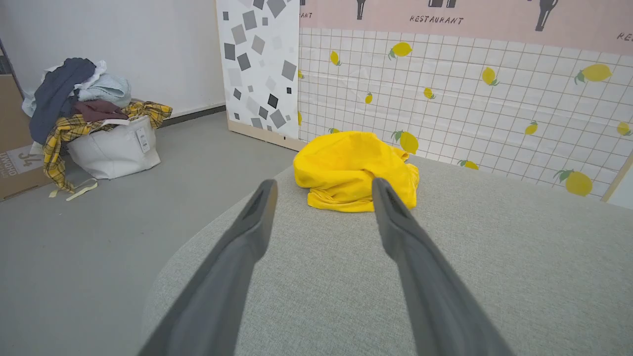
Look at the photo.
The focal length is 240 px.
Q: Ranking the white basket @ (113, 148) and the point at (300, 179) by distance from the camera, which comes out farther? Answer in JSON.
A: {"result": "white basket @ (113, 148)"}
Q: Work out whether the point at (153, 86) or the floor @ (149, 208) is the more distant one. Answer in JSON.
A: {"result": "point at (153, 86)"}
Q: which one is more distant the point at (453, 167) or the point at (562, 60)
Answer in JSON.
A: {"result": "point at (562, 60)"}
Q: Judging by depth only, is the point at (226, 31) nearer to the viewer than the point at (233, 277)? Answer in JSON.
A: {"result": false}
